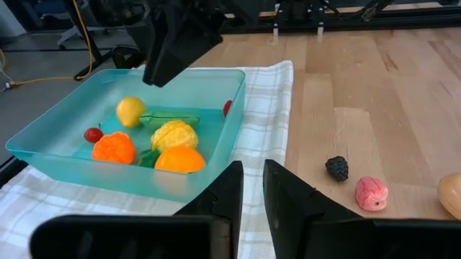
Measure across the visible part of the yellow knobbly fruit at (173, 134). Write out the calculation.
Actual size ≈ 5.5 cm
Edges: (150, 138), (195, 132)
Size in pixels = sqrt((195 - 150)^2 + (138 - 132)^2) = 45 px
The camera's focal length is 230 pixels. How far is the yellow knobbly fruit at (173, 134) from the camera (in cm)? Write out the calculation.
Depth = focal length * actual size / size in pixels = 230 * 5.5 / 45 = 28.1 cm
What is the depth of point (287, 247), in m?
0.07
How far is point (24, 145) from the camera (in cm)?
28.4
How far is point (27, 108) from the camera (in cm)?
215.4
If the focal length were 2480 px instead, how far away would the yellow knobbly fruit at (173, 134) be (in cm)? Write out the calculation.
Depth = focal length * actual size / size in pixels = 2480 * 5.5 / 45 = 303.1 cm
